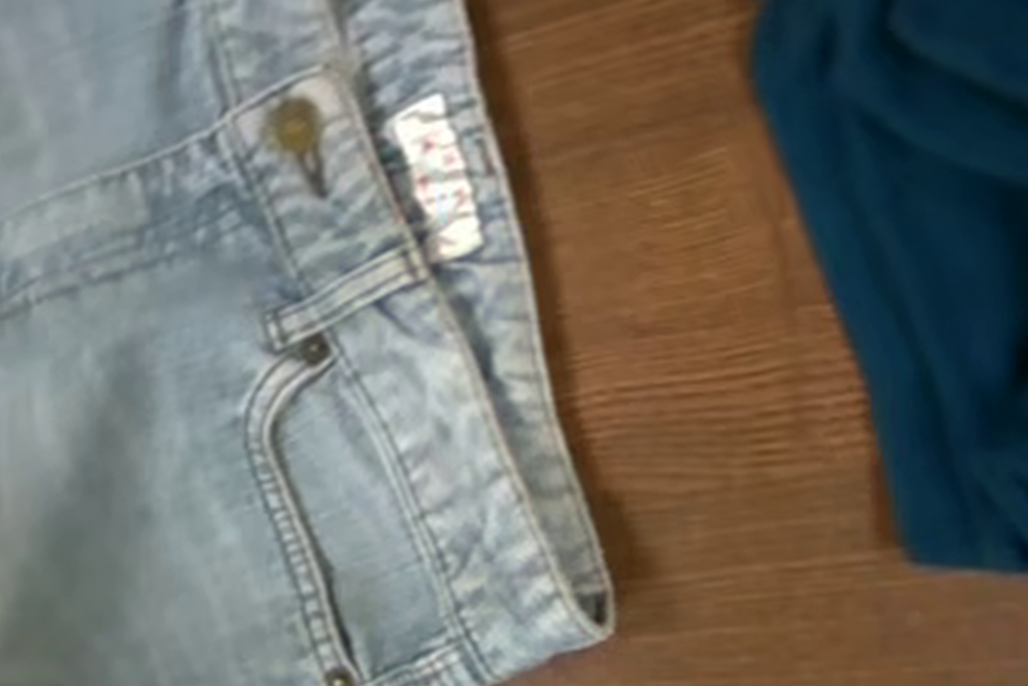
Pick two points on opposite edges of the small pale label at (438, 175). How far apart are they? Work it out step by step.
Actual span ≈ 5.1 cm
Endpoints: (411, 105), (468, 252)
Span in the image = √((468 − 411)² + (252 − 105)²) = 158 px
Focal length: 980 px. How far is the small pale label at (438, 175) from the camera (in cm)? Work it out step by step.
Depth = focal length × actual span / span in the image = 980 × 5.1 / 158 = 31.6 cm
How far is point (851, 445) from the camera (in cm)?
27.9
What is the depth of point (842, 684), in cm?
28.5
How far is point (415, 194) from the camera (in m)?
0.316
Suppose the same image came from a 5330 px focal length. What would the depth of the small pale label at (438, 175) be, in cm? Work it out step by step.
Depth = focal length × actual span / span in the image = 5330 × 5.1 / 158 = 172.0 cm
